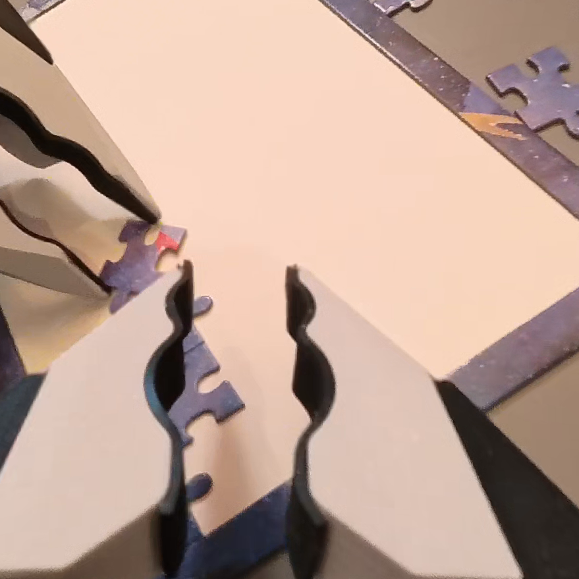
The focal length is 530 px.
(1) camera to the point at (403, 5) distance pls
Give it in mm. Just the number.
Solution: 241
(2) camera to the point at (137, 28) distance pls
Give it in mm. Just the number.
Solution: 263
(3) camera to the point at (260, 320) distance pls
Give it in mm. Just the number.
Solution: 184
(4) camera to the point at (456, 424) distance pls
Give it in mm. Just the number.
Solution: 86
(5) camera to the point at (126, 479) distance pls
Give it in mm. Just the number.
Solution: 71
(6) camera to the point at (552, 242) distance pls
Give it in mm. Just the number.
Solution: 183
